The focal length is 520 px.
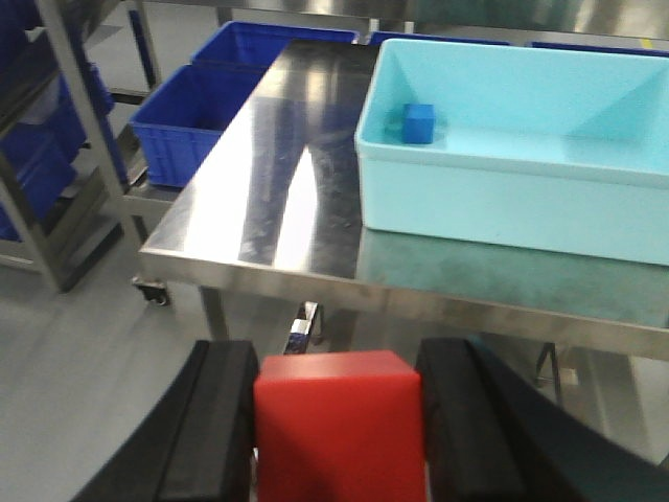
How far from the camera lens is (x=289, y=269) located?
0.47 meters

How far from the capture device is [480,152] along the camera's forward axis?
1.967 ft

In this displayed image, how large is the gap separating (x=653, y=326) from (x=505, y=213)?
0.15 meters

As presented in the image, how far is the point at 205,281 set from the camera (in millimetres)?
504

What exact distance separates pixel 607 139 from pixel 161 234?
1.712 ft

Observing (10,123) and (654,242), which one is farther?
(10,123)

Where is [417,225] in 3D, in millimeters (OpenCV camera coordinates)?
(79, -8, 493)

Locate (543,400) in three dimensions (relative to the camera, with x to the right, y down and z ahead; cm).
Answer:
(3.5, 2.8, 8.8)

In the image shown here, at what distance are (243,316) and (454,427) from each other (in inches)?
54.25

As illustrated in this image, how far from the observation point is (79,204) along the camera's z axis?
1493 millimetres

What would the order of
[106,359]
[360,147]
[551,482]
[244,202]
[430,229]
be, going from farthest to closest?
1. [106,359]
2. [244,202]
3. [430,229]
4. [360,147]
5. [551,482]

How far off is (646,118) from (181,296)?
0.56 metres

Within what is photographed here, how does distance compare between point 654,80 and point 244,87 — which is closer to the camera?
point 654,80

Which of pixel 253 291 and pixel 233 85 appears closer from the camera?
pixel 253 291

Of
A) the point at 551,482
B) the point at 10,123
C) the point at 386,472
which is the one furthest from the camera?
the point at 10,123

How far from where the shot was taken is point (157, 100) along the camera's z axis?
1.22 meters

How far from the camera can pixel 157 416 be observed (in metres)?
0.09

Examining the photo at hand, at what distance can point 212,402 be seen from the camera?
91 mm

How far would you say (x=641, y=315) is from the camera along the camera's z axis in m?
0.43

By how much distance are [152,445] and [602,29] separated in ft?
2.88

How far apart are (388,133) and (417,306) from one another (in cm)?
26.3

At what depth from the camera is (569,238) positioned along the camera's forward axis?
1.557ft

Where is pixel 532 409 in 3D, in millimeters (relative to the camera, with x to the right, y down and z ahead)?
(31, 28, 83)
